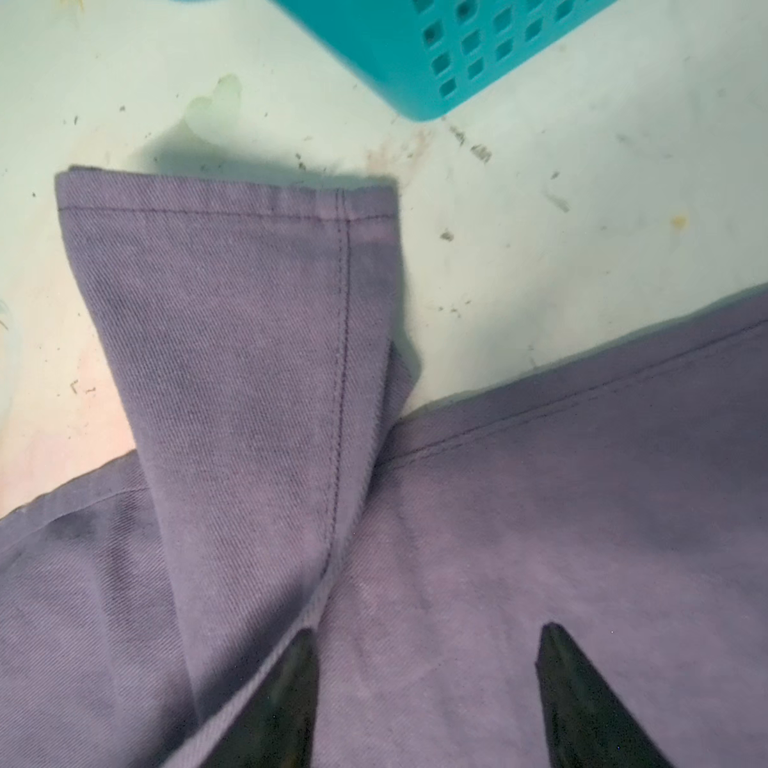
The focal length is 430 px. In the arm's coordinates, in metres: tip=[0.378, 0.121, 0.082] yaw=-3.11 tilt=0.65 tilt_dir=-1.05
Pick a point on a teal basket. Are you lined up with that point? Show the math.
Teal basket: pixel (428, 52)
Spot straight below the gripper: (478, 564)
Error right in the picture ≈ -0.003 m
Error up in the picture ≈ 0.151 m
Picture right, in the arm's axes = (cos(yaw), sin(yaw)) = (cos(-3.11), sin(-3.11)) = (-1.000, -0.032)
Picture up, in the arm's axes = (-sin(yaw), cos(yaw)) = (0.032, -1.000)
Move = error right × picture right + error up × picture up = -0.003 × (-1.000, -0.032) + 0.151 × (0.032, -1.000) = (0.008, -0.151) m
Goal = tip + move = (0.378, 0.121) + (0.008, -0.151) = (0.386, -0.030) m
Length of the move = √(0.008² + (-0.151)²) = 0.151 m
Lined up (within 0.02 m)? 0.151 ≥ 0.02, so no
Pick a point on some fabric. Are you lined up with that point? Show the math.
Fabric: pixel (744, 494)
Spot straight below the gripper: (478, 564)
Error right in the picture ≈ 0.084 m
Error up in the picture ≈ 0.026 m
Picture right, in the arm's axes = (cos(yaw), sin(yaw)) = (cos(-3.11), sin(-3.11)) = (-1.000, -0.032)
Picture up, in the arm's axes = (-sin(yaw), cos(yaw)) = (0.032, -1.000)
Move = error right × picture right + error up × picture up = 0.084 × (-1.000, -0.032) + 0.026 × (0.032, -1.000) = (-0.083, -0.029) m
Goal = tip + move = (0.378, 0.121) + (-0.083, -0.029) = (0.295, 0.092) m
Length of the move = √((-0.083)² + (-0.029)²) = 0.088 m
Lined up (within 0.02 m)? 0.088 ≥ 0.02, so no
